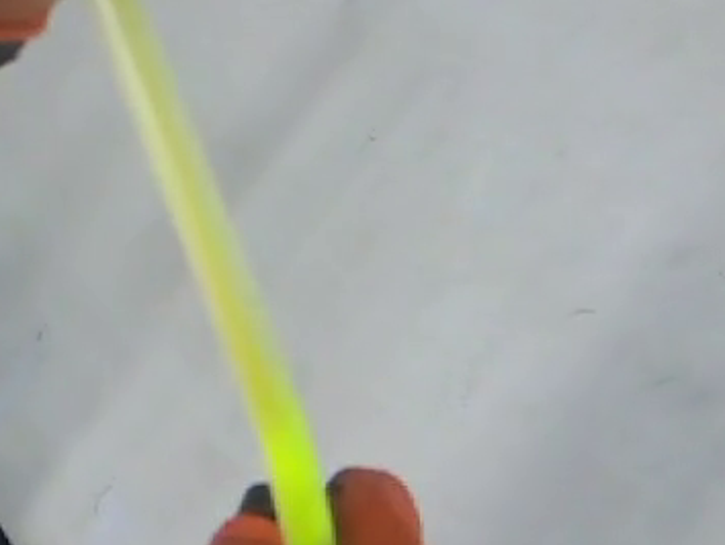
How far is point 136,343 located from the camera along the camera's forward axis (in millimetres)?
464

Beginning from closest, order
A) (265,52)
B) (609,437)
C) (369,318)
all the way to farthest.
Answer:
(609,437) < (369,318) < (265,52)

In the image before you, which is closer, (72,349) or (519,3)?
(519,3)

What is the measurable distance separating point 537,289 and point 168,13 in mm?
285

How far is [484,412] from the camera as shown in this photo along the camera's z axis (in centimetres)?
36.6

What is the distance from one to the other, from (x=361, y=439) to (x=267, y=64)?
204 millimetres

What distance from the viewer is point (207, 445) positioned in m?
0.420

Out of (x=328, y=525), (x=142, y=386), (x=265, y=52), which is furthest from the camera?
(x=265, y=52)

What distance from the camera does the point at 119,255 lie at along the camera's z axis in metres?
0.493

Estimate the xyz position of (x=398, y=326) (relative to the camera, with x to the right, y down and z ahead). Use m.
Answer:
(0.014, 0.021, 0.398)

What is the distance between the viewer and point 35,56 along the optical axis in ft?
1.958

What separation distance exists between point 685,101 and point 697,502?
14.7 centimetres

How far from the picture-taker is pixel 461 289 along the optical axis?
1.283 ft

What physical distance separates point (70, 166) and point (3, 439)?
5.93 inches

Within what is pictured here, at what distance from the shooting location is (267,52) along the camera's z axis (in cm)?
49.8

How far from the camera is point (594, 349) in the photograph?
0.356 m

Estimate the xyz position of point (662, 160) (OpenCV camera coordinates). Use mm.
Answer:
(108, -40, 373)

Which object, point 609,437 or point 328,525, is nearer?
point 328,525

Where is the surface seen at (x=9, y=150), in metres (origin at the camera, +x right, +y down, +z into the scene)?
(-0.203, -0.070, 0.573)

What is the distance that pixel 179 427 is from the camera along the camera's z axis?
0.431 meters

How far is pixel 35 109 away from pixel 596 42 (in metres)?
0.327

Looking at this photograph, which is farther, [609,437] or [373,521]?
[609,437]

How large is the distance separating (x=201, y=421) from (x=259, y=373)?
33.9cm
